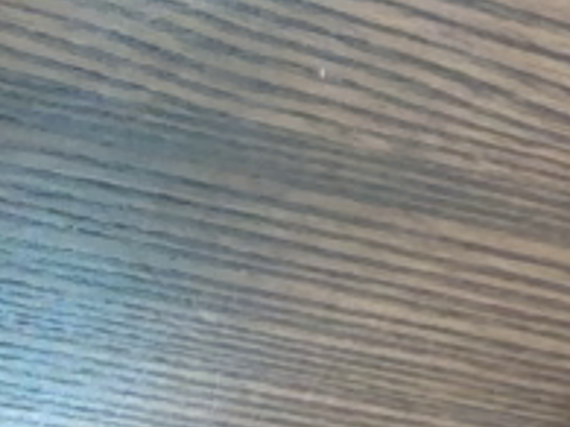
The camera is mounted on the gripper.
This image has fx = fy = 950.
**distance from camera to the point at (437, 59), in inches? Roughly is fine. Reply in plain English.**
The point at (437, 59) lies at roughly 7 inches from the camera.

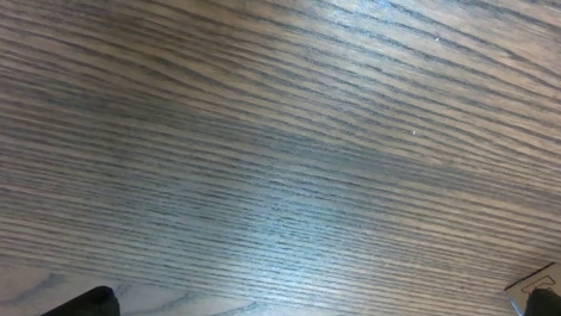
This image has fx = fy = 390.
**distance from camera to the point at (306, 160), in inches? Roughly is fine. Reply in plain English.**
The point at (306, 160) lies at roughly 7 inches from the camera.

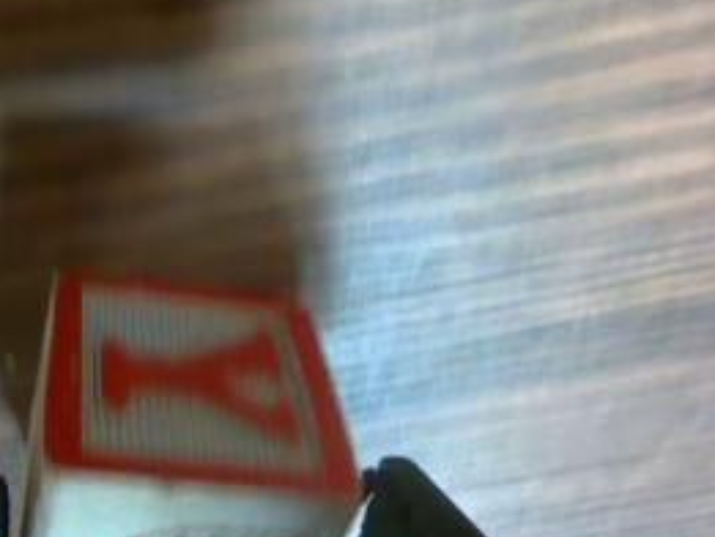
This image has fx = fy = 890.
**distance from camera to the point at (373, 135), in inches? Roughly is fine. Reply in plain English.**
The point at (373, 135) lies at roughly 4 inches from the camera.

